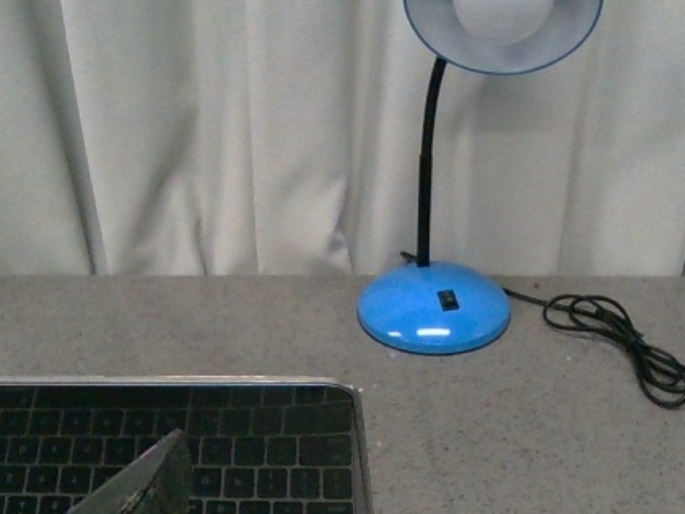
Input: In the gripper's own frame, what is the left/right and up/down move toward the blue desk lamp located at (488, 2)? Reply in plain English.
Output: To line the gripper up with the blue desk lamp located at (488, 2) in its own frame, it should move 1.8 in to the right and 1.3 in up.
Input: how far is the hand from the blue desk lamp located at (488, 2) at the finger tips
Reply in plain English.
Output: Straight-line range from the fingertips to the blue desk lamp located at (488, 2): 13.2 in.
